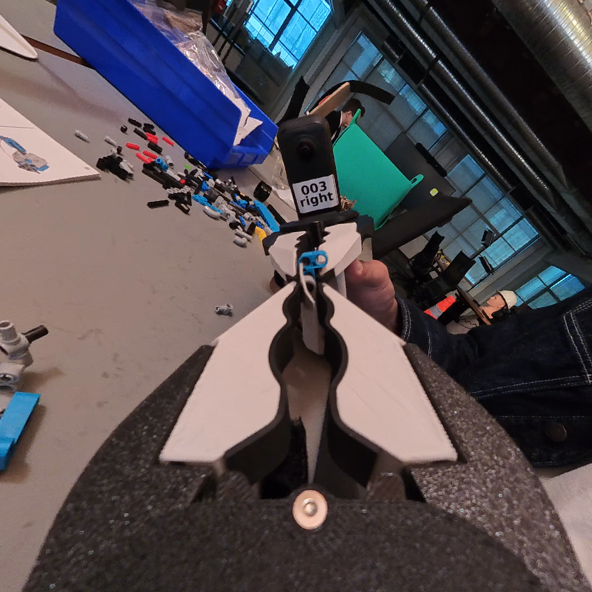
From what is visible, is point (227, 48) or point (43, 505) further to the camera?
point (227, 48)

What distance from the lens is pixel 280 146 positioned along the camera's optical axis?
0.267 m

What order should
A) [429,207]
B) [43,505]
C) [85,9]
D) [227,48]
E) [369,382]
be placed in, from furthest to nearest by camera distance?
[227,48] → [429,207] → [85,9] → [43,505] → [369,382]

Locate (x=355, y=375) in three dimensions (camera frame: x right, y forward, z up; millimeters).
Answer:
(17, 82, -22)

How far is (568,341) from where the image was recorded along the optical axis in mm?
282

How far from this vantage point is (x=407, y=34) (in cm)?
502.5

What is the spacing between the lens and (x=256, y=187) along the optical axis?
567 millimetres

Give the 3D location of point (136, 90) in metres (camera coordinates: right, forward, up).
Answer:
(-0.227, 0.471, 0.294)

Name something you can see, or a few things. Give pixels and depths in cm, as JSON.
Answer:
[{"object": "denim sleeve", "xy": [537, 363], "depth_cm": 29.0}, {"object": "grey table", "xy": [110, 285], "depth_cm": 21.5}, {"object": "blue bin", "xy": [157, 72], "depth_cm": 45.2}, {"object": "grey-blue subassembly", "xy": [8, 428], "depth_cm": 12.1}, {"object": "booklet", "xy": [13, 150], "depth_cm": 24.5}]

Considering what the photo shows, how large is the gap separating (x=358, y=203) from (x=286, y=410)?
1.442m

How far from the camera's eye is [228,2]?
374.6 cm

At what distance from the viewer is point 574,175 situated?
417.3 centimetres

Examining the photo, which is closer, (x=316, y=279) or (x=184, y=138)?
(x=316, y=279)

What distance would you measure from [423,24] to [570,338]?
6138 mm

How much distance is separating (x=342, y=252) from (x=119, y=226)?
0.635 ft

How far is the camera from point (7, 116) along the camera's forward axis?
26.9 centimetres

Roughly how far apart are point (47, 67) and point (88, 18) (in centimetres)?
12.9

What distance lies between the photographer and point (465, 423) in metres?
0.066
